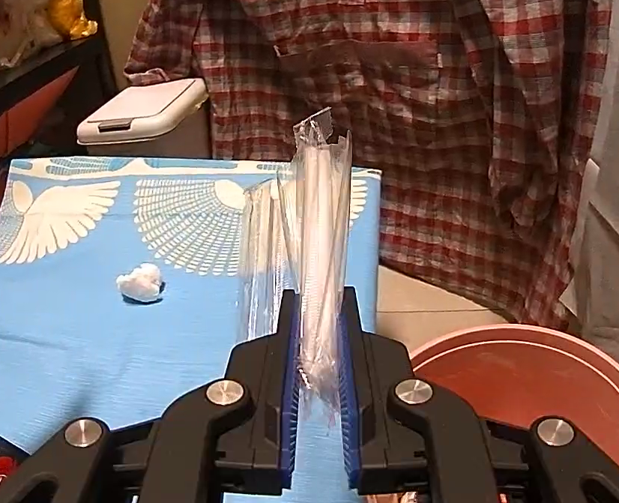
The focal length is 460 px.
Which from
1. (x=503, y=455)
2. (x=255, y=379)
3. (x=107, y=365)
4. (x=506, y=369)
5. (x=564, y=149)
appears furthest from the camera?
(x=564, y=149)

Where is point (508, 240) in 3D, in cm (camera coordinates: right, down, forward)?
(30.7, -1.2, 66.8)

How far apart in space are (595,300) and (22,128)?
0.87 m

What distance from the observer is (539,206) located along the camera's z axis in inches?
21.32

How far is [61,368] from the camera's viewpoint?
331mm

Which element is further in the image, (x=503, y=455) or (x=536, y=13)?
(x=536, y=13)

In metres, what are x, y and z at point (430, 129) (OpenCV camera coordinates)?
(0.180, -0.179, 0.651)

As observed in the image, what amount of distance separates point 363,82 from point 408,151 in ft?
0.44

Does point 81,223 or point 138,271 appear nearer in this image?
point 138,271

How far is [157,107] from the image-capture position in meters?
0.72

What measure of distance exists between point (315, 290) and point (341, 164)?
0.05 m

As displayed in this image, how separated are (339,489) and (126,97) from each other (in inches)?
31.13

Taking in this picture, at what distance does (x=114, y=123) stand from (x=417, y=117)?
0.49m

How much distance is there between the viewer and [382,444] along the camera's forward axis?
0.239ft

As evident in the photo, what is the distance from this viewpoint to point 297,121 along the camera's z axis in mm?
860

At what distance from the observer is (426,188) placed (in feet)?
2.47

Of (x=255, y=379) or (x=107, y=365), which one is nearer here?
(x=255, y=379)

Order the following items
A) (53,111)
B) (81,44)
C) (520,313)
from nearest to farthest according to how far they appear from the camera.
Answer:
1. (520,313)
2. (81,44)
3. (53,111)

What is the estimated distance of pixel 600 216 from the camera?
0.41 meters

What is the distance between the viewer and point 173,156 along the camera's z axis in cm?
76.5

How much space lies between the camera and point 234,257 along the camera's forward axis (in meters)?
0.44

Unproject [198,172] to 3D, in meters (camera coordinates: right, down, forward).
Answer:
(-0.134, -0.094, 0.538)

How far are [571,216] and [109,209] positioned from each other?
0.56 m
